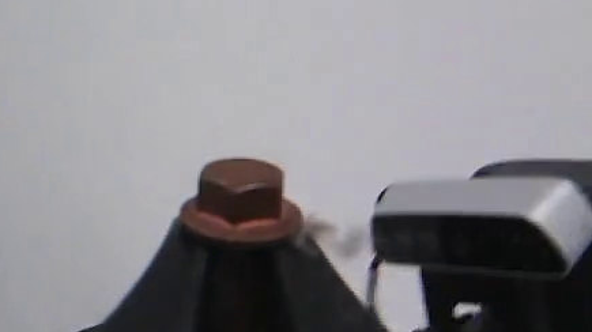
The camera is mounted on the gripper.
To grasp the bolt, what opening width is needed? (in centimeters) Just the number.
1.4
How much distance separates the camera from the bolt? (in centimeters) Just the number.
10.7
